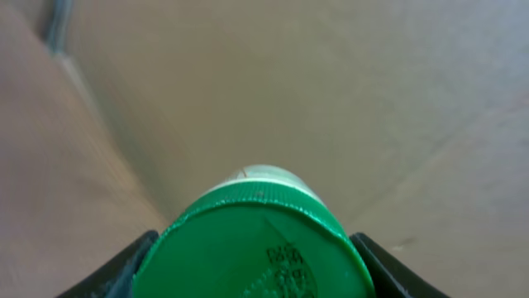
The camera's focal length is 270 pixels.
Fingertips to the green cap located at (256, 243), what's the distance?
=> 3 centimeters
